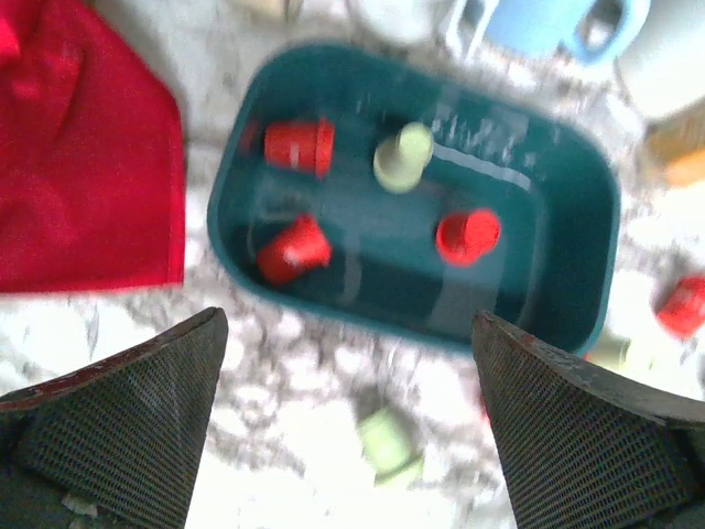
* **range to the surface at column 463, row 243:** 283 mm
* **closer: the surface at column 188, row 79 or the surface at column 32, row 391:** The surface at column 32, row 391
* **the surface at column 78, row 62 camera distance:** 254 mm
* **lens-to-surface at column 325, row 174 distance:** 309 mm
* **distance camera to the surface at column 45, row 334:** 267 mm
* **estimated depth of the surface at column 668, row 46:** 324 mm
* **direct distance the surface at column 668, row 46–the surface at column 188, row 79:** 359 mm
